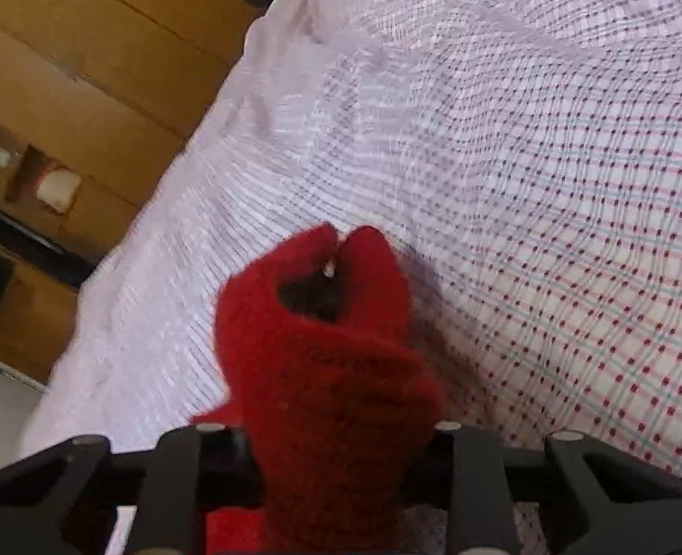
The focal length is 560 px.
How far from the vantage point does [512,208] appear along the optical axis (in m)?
0.21

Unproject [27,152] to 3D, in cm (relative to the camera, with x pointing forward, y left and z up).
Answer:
(262.9, 166.1, 66.4)

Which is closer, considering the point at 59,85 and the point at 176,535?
the point at 176,535

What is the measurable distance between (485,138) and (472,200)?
0.108 ft

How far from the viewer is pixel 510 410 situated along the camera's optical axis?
17.4 cm

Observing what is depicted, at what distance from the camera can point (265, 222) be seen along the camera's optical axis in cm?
41.3

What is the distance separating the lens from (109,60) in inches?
93.74

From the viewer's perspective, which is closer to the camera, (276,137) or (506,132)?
(506,132)

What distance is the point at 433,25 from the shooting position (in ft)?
1.17

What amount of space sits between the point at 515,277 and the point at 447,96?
0.450ft

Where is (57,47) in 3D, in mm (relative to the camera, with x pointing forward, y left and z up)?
(2284, 1337, 1093)

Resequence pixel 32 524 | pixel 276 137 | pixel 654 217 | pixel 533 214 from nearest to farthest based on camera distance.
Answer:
pixel 32 524 < pixel 654 217 < pixel 533 214 < pixel 276 137

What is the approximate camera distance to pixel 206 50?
250.3 cm

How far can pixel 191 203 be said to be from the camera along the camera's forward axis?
759 mm

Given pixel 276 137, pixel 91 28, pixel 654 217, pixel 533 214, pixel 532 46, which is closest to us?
pixel 654 217

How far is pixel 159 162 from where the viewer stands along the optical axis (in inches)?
101.96

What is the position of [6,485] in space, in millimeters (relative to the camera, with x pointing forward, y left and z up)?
(70, 50, -31)

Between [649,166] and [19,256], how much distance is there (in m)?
3.26

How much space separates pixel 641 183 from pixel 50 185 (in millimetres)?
2999

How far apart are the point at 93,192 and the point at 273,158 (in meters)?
2.51

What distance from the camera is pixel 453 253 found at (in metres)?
0.23

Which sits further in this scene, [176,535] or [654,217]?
[654,217]

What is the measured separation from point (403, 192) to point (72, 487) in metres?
0.23
